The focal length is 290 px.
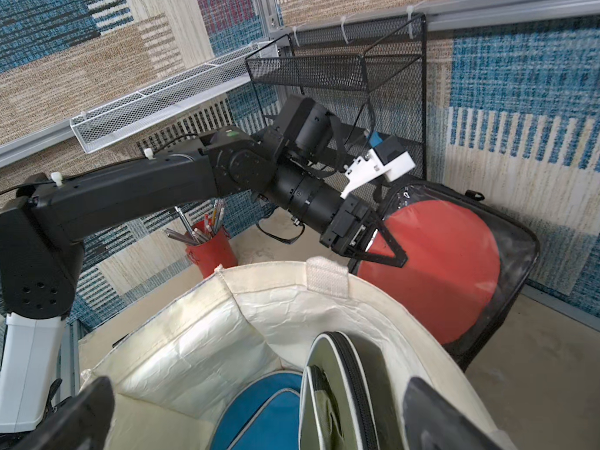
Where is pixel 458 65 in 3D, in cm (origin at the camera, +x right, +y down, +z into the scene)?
(23.0, -22.0, 47.6)

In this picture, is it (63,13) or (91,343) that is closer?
(63,13)

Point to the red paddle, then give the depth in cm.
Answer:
(448, 272), 37.5 cm

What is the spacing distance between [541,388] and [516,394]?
0.100 feet

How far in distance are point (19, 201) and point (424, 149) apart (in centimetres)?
57.6

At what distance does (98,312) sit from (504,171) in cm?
90.9

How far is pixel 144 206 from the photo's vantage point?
29.6 centimetres

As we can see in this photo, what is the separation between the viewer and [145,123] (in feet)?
1.81

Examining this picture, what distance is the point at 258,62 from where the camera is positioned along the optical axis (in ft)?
1.91

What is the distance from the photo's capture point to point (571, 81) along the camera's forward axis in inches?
15.61

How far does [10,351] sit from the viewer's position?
27.7 centimetres

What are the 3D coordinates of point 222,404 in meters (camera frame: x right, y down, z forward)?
(-0.106, 0.225, 0.378)

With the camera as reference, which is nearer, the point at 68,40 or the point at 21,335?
the point at 21,335

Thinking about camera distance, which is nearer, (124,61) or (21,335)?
(21,335)

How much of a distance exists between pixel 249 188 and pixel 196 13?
19.81 inches

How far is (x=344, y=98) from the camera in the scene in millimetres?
672

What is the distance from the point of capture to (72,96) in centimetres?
52.2

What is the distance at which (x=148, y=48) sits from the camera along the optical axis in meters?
0.58
